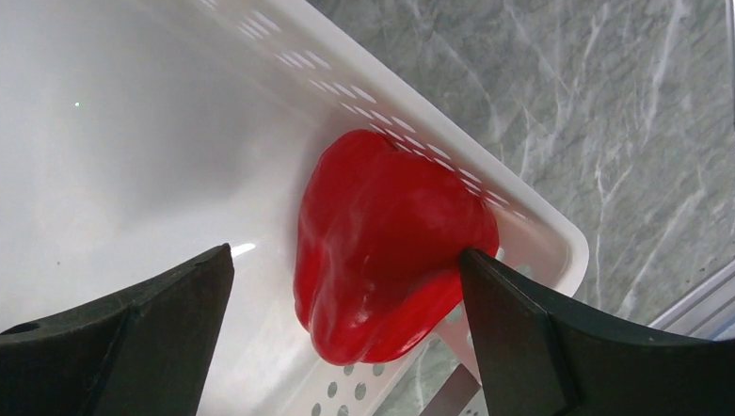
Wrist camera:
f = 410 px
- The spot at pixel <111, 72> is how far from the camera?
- 5.7 in
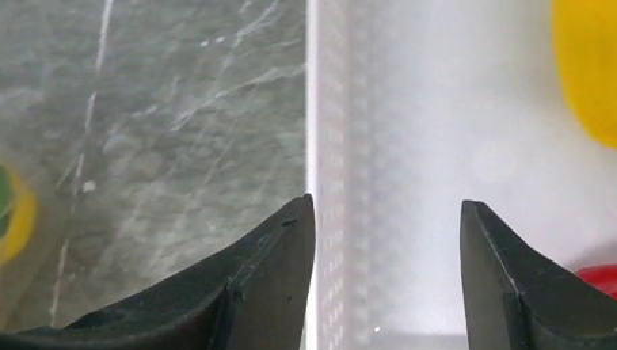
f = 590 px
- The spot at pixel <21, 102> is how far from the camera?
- 16.9 in
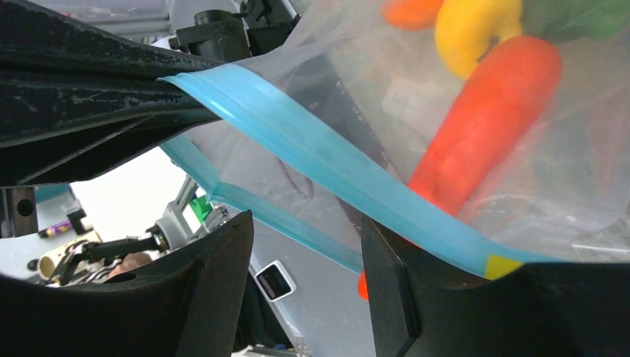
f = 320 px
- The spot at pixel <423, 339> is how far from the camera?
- 2.5 in
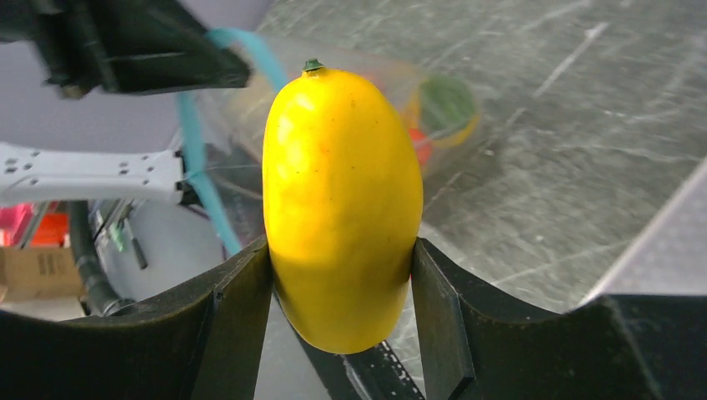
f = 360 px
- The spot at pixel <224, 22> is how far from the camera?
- 26.7 in
